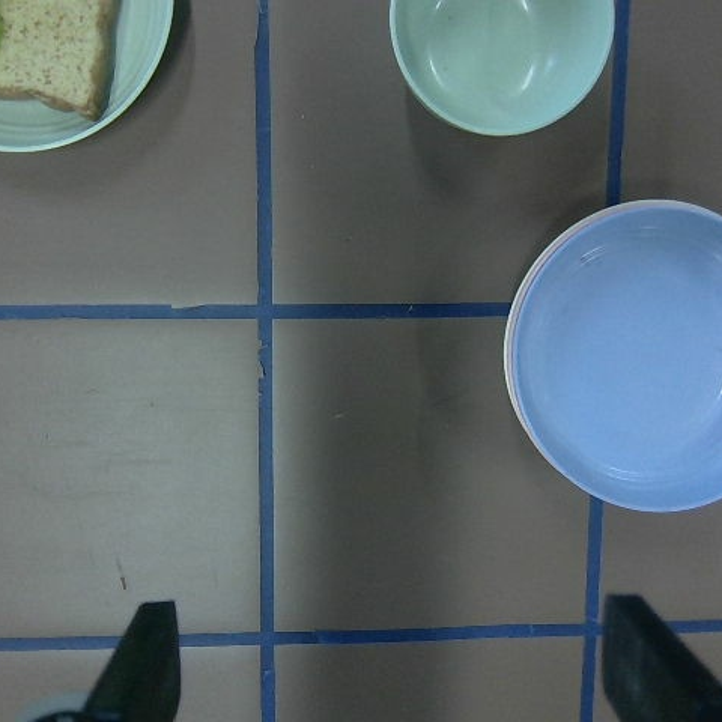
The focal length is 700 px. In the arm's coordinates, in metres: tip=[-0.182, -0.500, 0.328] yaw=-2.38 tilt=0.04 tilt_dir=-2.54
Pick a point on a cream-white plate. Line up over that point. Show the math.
Cream-white plate: at (15, 127)
Going straight down, the gripper lands at: (330, 391)
Gap right in the image ~ -0.204 m
Gap up in the image ~ 0.179 m
Image right, in the arm's axes = (cos(yaw), sin(yaw)) = (cos(-2.38), sin(-2.38)) = (-0.724, -0.690)
Image up, in the arm's axes = (-sin(yaw), cos(yaw)) = (0.690, -0.724)
Move = gap right * image right + gap up * image up = -0.204 * (-0.724, -0.690) + 0.179 * (0.690, -0.724) = (0.271, 0.011) m
New position = tip + move = (-0.182, -0.500) + (0.271, 0.011) = (0.089, -0.489) m
Length of the move = sqrt(0.271**2 + 0.011**2) = 0.271 m
Lined up already (within 0.02 m)? 0.271 >= 0.02, so no
